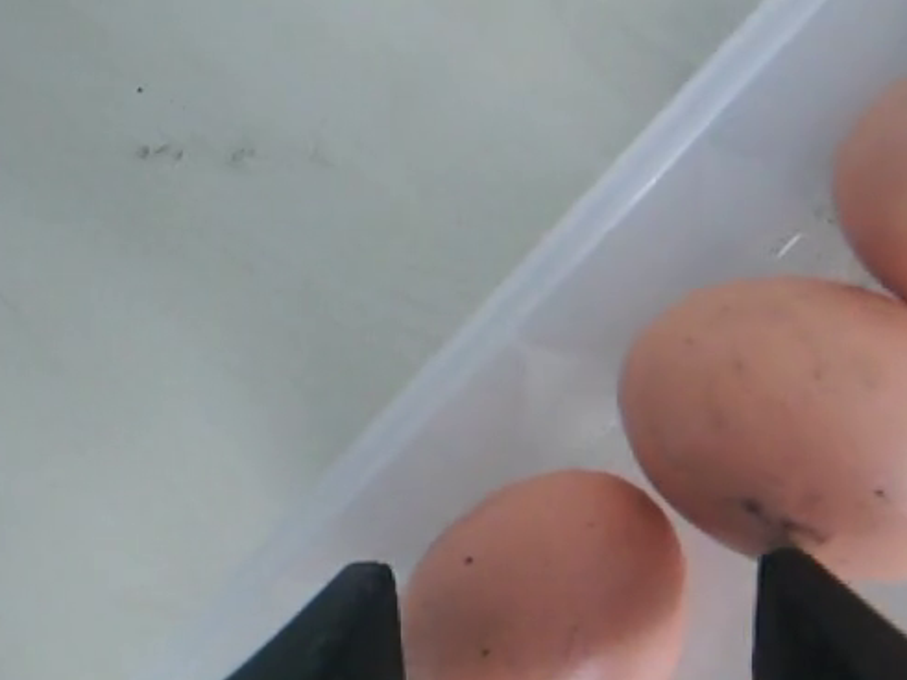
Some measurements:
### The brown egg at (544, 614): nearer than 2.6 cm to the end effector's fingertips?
Yep

